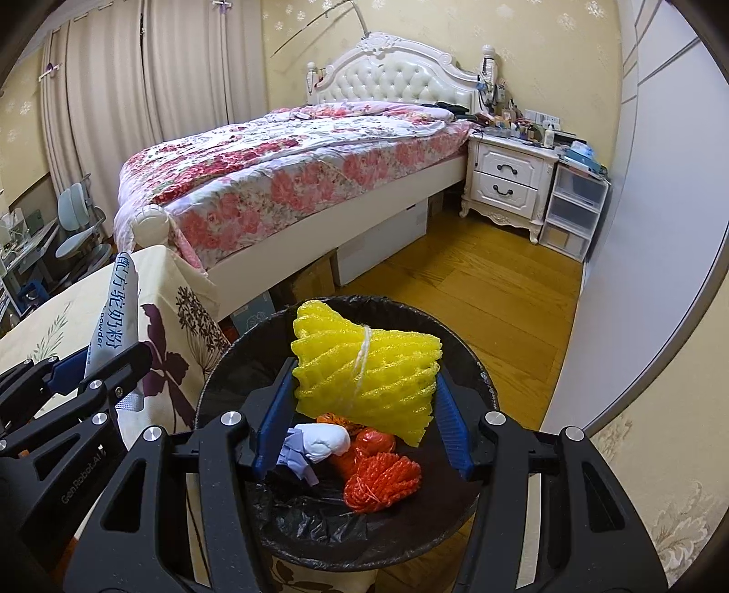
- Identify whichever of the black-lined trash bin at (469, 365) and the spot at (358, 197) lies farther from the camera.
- Farther: the spot at (358, 197)
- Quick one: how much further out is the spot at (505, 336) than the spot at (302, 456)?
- Just about 719 mm.
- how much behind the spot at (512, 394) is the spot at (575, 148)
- Close to 281 mm.
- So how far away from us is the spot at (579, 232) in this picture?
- It's roughly 1236 mm from the lens.
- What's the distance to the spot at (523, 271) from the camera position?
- 1257 mm from the camera.
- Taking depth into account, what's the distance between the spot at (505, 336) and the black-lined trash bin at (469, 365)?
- Straight line: 836 mm.
